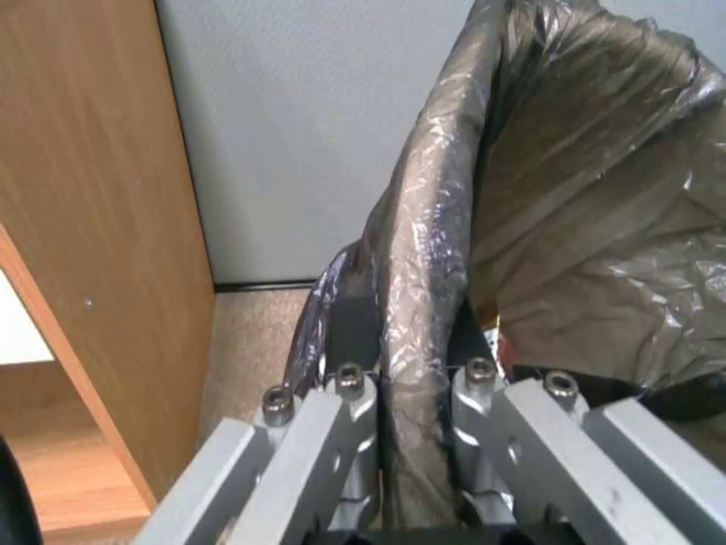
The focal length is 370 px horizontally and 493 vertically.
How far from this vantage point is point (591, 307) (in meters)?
0.227

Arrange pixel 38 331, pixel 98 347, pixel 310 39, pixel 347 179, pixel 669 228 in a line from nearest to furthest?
1. pixel 669 228
2. pixel 38 331
3. pixel 98 347
4. pixel 310 39
5. pixel 347 179

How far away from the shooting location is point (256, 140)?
546mm

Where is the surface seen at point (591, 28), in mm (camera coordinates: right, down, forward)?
(102, -82, 162)

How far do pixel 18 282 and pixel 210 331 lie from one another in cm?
40.1

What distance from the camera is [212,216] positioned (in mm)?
608

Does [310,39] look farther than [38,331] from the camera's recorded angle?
Yes

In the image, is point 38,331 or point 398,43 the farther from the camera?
point 398,43

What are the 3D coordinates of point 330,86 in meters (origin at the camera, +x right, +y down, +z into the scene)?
(-0.043, -0.197, 0.516)

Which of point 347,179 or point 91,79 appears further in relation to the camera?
point 347,179

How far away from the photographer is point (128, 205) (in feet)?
1.209

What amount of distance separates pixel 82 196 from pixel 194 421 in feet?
1.018

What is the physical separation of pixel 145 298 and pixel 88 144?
0.137 meters

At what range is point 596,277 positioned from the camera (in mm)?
225

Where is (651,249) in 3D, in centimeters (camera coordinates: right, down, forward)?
(16.8, -1.1, 21.2)

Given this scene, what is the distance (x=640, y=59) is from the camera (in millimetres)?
170

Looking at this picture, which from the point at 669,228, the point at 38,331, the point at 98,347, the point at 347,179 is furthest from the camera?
the point at 347,179

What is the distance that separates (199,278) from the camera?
581mm

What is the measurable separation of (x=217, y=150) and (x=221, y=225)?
10.6cm

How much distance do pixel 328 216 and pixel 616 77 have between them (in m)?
0.490

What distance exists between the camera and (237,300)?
67.7cm

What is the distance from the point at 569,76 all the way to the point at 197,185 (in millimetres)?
535

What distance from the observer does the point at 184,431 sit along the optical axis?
492 millimetres
